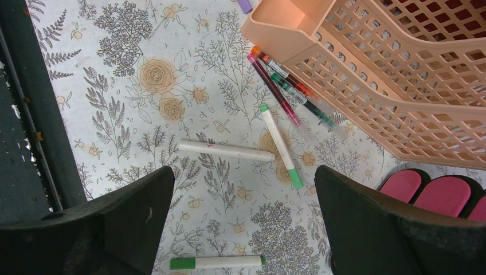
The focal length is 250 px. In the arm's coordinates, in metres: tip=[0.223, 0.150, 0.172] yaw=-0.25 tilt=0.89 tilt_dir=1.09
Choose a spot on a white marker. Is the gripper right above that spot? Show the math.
White marker: at (227, 151)
Spot straight below the gripper: (209, 153)
Error right in the picture ≈ 0.022 m
Error up in the picture ≈ 0.003 m
Picture right, in the arm's axes = (cos(yaw), sin(yaw)) = (cos(-0.25), sin(-0.25)) = (0.969, -0.247)
Picture up, in the arm's axes = (-sin(yaw), cos(yaw)) = (0.247, 0.969)
Move = error right × picture right + error up × picture up = 0.022 × (0.969, -0.247) + 0.003 × (0.247, 0.969) = (0.022, -0.003) m
Goal = tip + move = (0.223, 0.150) + (0.022, -0.003) = (0.245, 0.147) m
Distance to move = √(0.022² + (-0.003)²) = 0.022 m
Lined up (within 0.02 m)? 0.022 ≥ 0.02, so no
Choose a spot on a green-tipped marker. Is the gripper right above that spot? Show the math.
Green-tipped marker: at (281, 146)
Spot straight below the gripper: (209, 153)
Error right in the picture ≈ 0.095 m
Error up in the picture ≈ 0.008 m
Picture right, in the arm's axes = (cos(yaw), sin(yaw)) = (cos(-0.25), sin(-0.25)) = (0.969, -0.247)
Picture up, in the arm's axes = (-sin(yaw), cos(yaw)) = (0.247, 0.969)
Move = error right × picture right + error up × picture up = 0.095 × (0.969, -0.247) + 0.008 × (0.247, 0.969) = (0.094, -0.016) m
Goal = tip + move = (0.223, 0.150) + (0.094, -0.016) = (0.317, 0.134) m
Distance to move = √(0.094² + (-0.016)²) = 0.095 m
Lined up (within 0.02 m)? 0.095 ≥ 0.02, so no
